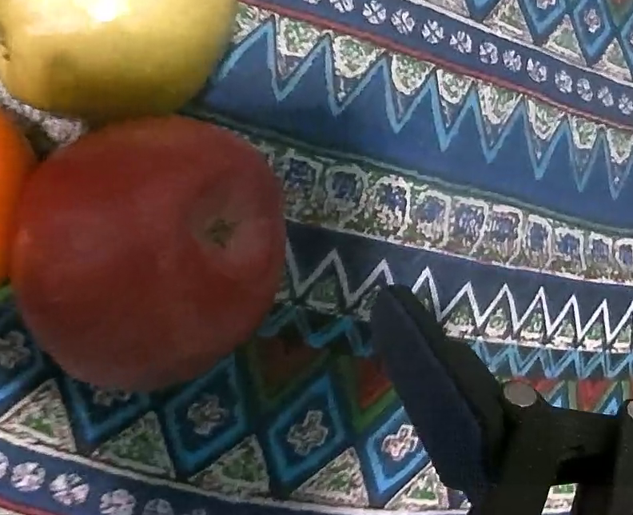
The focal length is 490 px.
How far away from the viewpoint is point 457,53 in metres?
0.197

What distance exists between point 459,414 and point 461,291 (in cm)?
10.9

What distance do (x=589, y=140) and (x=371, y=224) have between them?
12.3 centimetres

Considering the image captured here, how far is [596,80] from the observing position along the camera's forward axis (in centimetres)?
21.2

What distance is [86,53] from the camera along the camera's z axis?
110 mm

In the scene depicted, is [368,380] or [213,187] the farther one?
[368,380]

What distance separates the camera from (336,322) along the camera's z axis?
178mm

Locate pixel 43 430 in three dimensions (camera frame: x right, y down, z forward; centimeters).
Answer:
(-8.6, 6.3, 14.2)

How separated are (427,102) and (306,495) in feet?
0.516

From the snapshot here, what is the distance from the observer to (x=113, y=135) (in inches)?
4.36

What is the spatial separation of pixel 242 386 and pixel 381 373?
5.1 centimetres

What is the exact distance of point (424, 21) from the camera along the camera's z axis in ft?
0.635

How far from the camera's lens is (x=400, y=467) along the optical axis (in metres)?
0.179

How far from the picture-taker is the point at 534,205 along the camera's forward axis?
0.659 feet

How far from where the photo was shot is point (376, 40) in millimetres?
188

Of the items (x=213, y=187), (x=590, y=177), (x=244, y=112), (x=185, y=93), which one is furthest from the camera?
(x=590, y=177)

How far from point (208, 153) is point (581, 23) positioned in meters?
0.214

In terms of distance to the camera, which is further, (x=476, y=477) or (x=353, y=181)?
(x=353, y=181)

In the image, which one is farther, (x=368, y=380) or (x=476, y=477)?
(x=368, y=380)

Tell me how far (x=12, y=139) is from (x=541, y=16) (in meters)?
0.235

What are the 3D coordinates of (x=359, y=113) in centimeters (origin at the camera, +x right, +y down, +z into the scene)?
(1.8, -5.5, 18.6)

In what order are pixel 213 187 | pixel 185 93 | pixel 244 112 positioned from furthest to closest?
1. pixel 244 112
2. pixel 185 93
3. pixel 213 187

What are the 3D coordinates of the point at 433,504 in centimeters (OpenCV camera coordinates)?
(5.3, 10.1, 18.2)
